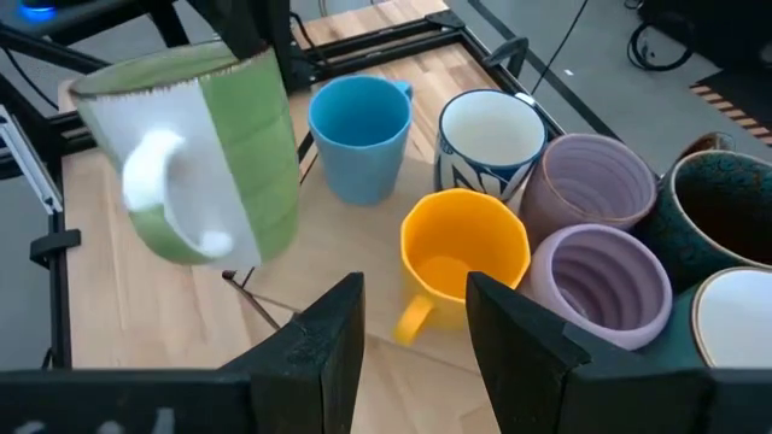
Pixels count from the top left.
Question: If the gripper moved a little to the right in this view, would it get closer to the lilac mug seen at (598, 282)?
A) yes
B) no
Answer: A) yes

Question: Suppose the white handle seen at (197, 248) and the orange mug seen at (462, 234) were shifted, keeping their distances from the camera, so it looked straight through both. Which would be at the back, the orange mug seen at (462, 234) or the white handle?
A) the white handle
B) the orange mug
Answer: B) the orange mug

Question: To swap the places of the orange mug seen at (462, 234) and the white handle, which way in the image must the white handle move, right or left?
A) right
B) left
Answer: A) right

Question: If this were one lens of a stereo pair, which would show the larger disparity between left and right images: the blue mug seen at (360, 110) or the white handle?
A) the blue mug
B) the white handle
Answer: B) the white handle

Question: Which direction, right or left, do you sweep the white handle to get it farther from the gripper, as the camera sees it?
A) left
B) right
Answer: A) left

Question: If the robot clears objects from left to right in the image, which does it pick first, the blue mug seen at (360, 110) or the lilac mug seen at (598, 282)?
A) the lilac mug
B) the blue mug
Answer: B) the blue mug

